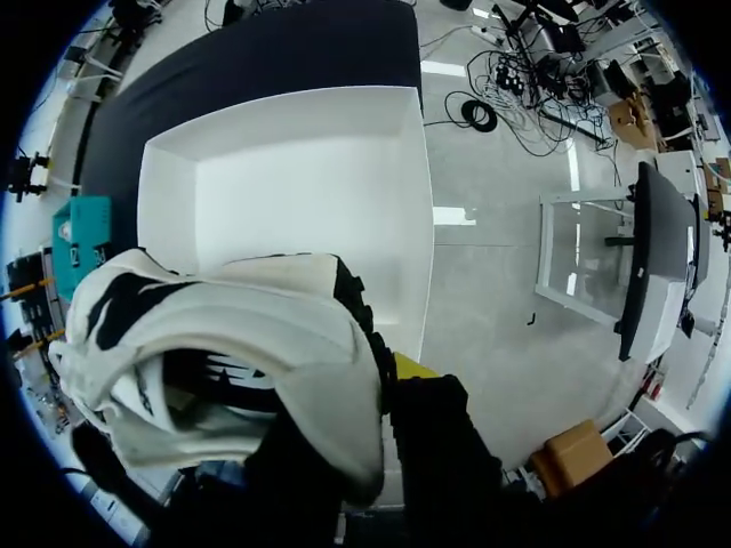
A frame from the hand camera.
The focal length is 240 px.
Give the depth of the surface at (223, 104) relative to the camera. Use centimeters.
Its depth is about 31 centimeters.

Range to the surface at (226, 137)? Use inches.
11 inches or so.

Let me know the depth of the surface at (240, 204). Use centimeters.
Depth: 34 centimeters.

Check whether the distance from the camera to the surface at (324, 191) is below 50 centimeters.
Yep

